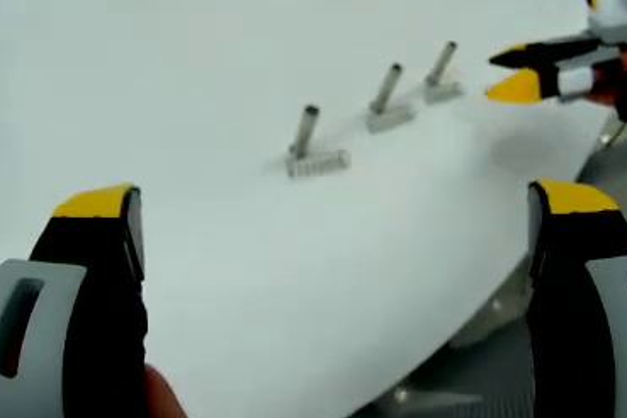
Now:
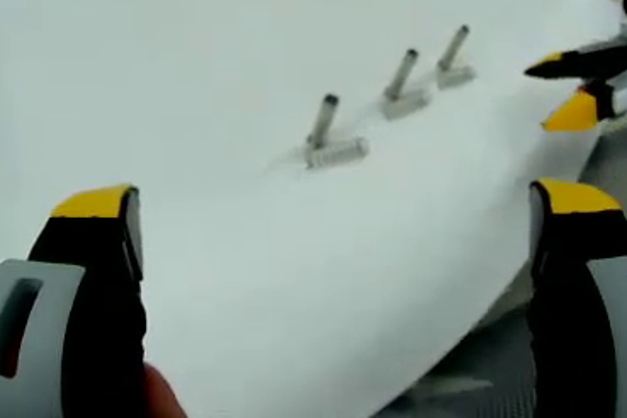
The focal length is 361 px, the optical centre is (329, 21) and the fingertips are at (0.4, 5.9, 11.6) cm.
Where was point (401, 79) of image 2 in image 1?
[387, 93]
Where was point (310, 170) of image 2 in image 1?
[293, 179]
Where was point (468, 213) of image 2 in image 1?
[451, 225]
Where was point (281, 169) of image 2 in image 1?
[268, 176]
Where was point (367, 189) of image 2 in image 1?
[354, 198]
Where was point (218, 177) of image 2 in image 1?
[204, 181]
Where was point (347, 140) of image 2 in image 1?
[329, 151]
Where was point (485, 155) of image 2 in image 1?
[472, 169]
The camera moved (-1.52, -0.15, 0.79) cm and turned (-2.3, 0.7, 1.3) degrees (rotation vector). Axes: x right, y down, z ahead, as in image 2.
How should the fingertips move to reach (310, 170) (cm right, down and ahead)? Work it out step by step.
Same point in image 1: (293, 179)
Lens distortion: too large to triangulate
Depth by eye: about 26.7 cm
Right of the camera: about -1.6 cm
Down from the camera: about 11.7 cm
From the fingertips = (right, down, depth) - fingertips = (-1.6, 11.7, 26.7) - (0.4, 5.9, 11.6) = (-2.0, 5.8, 15.1) cm
Between the fingers? no
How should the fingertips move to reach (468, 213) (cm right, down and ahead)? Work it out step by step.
Same point in image 1: (451, 225)
Lens distortion: too large to triangulate
Depth by eye: about 25.9 cm
Right of the camera: about 11.7 cm
Down from the camera: about 16.2 cm
From the fingertips = (right, down, depth) - fingertips = (11.7, 16.2, 25.9) - (0.4, 5.9, 11.6) = (11.3, 10.3, 14.3) cm
Between the fingers? no
